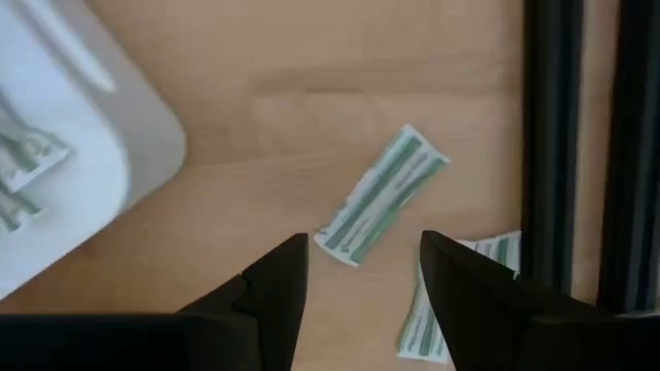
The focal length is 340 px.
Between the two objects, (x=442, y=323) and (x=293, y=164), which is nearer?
(x=442, y=323)

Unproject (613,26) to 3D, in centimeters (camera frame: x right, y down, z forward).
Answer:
(15.2, -8.7, 17.9)

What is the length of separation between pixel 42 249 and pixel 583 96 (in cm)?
32.2

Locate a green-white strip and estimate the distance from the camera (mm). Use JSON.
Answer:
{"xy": [382, 196], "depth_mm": 199}

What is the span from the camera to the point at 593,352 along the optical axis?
0.044 m

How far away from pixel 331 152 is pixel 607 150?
16.1 centimetres

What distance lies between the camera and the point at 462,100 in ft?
0.620

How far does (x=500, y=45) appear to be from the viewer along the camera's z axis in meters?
0.183

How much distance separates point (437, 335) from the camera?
0.219 meters

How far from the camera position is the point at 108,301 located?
8.06 inches

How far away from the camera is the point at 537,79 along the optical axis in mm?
180

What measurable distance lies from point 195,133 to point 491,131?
6.67 inches

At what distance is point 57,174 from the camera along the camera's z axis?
0.603 ft

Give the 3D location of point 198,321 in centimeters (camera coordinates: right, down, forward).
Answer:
(-1.5, 1.5, 3.8)

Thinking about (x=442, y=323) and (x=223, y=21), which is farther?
(x=223, y=21)

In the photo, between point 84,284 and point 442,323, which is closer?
point 442,323

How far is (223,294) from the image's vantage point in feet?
0.213

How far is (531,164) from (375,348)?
0.495 feet

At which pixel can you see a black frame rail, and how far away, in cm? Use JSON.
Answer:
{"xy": [553, 134], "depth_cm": 18.3}
